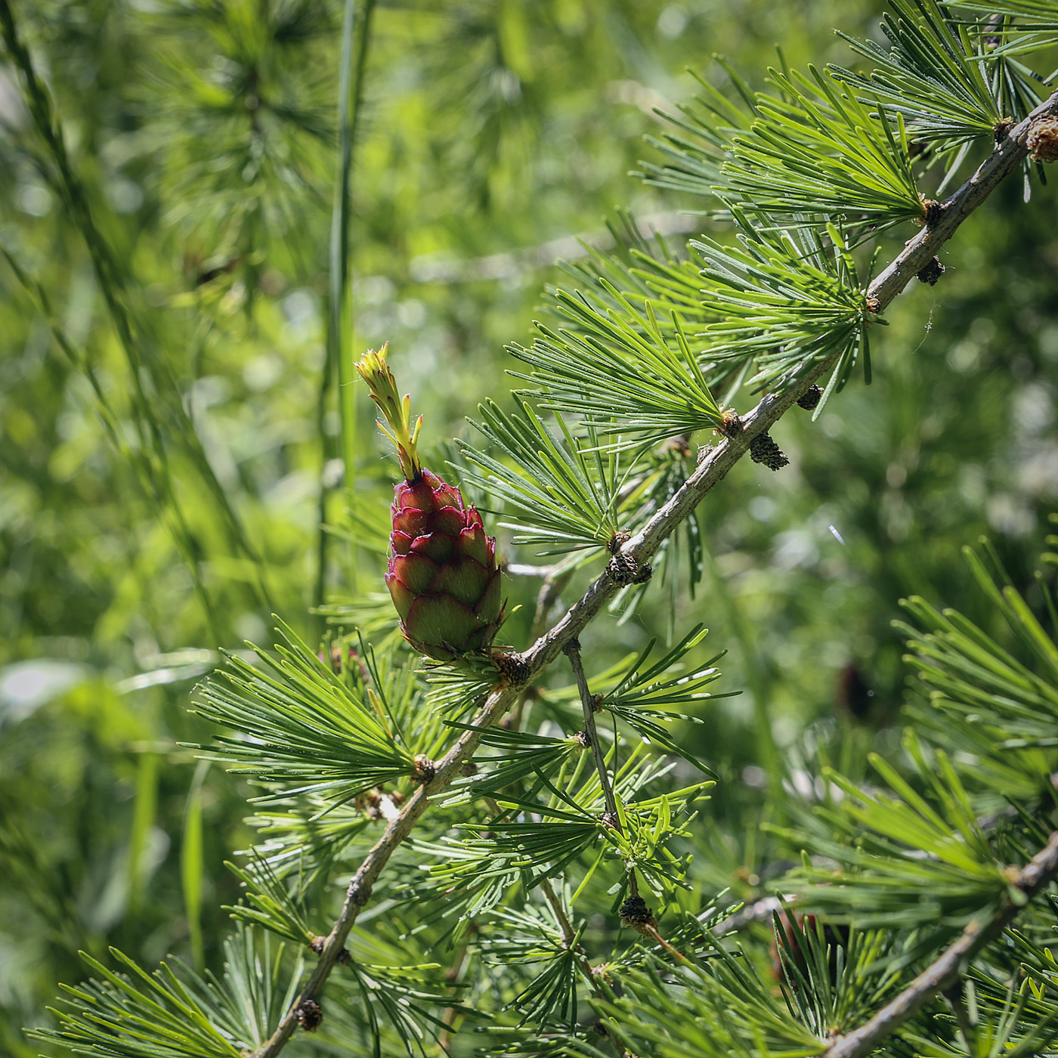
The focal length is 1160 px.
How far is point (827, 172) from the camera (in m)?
0.190
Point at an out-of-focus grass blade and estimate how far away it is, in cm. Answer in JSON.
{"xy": [195, 864], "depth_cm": 28.9}
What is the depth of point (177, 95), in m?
0.329
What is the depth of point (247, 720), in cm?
19.2
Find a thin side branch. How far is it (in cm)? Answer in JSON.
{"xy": [594, 732], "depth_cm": 19.1}
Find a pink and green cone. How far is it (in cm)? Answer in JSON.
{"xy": [433, 542], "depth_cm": 18.6}
